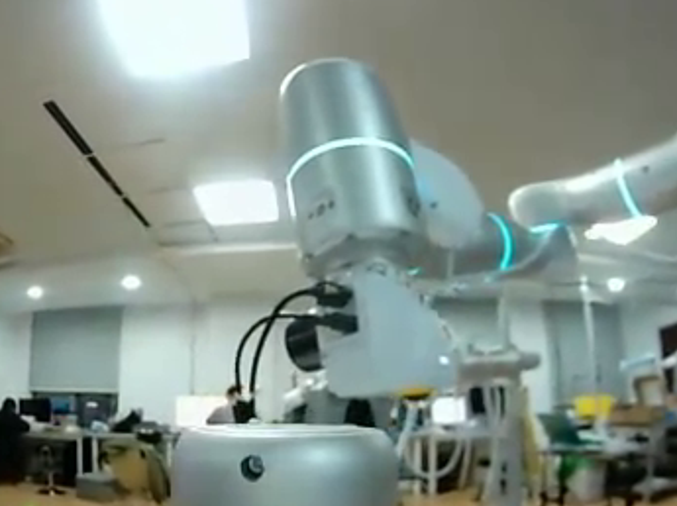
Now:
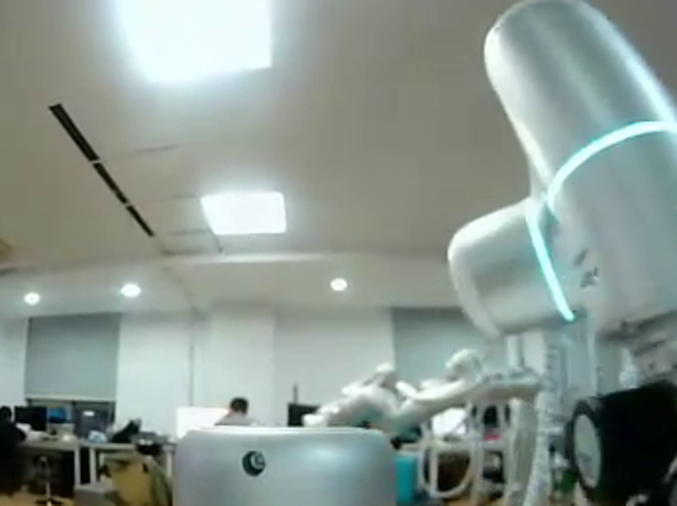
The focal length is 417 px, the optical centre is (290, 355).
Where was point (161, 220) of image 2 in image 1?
[157, 212]
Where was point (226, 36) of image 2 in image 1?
[205, 31]
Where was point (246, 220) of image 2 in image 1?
[239, 210]
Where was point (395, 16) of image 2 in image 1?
[367, 4]
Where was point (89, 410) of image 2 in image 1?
[92, 402]
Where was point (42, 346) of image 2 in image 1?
[46, 339]
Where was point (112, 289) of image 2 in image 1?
[112, 281]
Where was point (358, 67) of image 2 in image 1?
[335, 56]
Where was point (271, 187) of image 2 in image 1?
[261, 177]
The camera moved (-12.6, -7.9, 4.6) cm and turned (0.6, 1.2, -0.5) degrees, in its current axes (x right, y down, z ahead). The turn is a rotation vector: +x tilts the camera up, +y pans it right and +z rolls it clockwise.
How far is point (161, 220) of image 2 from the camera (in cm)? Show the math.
Same point in image 1: (157, 212)
Lens distortion: too large to triangulate
Estimated depth ≈ 312.9 cm
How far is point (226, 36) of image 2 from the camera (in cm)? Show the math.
Same point in image 1: (205, 31)
Lens distortion: too large to triangulate
Estimated depth ≈ 136.6 cm
